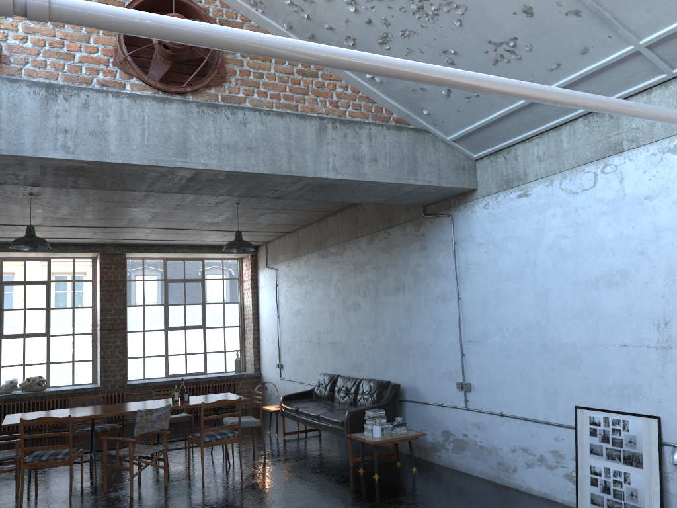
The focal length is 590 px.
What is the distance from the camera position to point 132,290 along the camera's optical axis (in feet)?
45.4

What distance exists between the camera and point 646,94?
16.7ft

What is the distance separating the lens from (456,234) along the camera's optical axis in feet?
24.3

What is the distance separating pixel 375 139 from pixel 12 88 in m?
3.51

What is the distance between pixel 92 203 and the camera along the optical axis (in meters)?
8.89

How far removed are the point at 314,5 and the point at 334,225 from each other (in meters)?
5.28

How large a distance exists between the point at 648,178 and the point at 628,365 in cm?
165

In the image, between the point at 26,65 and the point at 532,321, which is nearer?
the point at 26,65

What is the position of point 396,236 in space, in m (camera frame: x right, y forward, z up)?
(0.86, 8.70, 0.26)

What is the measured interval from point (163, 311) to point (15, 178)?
29.0ft

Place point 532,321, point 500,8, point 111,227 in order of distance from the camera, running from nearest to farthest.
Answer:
point 500,8
point 532,321
point 111,227

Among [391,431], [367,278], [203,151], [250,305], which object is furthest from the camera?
[250,305]

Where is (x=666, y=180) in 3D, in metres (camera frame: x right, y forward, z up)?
(2.74, 4.91, 0.62)

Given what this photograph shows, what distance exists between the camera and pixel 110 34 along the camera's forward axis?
546cm

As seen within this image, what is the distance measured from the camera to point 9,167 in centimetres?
522

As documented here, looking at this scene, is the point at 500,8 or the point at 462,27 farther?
the point at 462,27

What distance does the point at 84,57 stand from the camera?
17.5ft

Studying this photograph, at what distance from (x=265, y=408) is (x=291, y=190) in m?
5.27

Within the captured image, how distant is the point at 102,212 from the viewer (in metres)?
9.59

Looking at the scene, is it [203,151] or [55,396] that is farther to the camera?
[55,396]

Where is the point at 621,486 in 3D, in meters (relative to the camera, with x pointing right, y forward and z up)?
(2.50, 5.18, -2.05)

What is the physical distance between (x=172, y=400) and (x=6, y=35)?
210 inches

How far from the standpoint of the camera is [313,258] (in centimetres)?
1137
